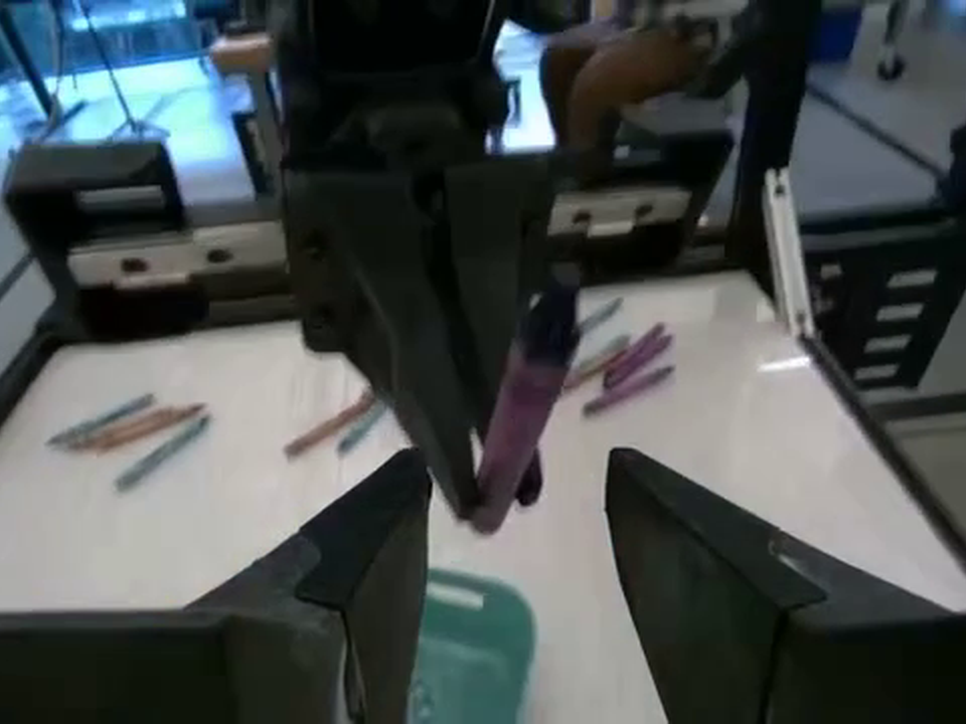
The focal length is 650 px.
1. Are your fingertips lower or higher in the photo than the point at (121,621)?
Higher.
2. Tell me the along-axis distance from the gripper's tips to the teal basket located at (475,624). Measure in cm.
20.5 cm.
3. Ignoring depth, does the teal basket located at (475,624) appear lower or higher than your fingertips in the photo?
Lower.
